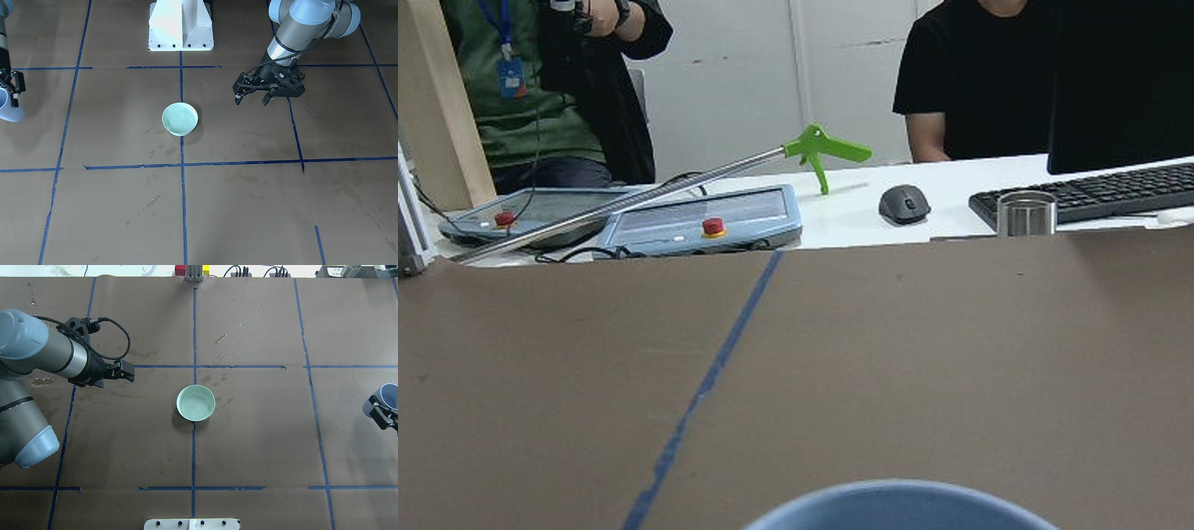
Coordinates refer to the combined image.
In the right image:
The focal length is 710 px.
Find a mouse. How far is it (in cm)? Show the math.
Location: (907, 203)
Opposite edges: (879, 205), (929, 205)
Apparent size = 929 - 879 = 50 px
Physical size ≈ 7.5 cm
Depth = focal length · physical size / apparent size = 710 · 7.5 / 50 = 106.5 cm
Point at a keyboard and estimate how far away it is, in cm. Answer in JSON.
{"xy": [1137, 191], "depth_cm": 99.9}
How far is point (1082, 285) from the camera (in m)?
0.56
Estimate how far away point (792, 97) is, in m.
2.52
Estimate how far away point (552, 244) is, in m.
1.08
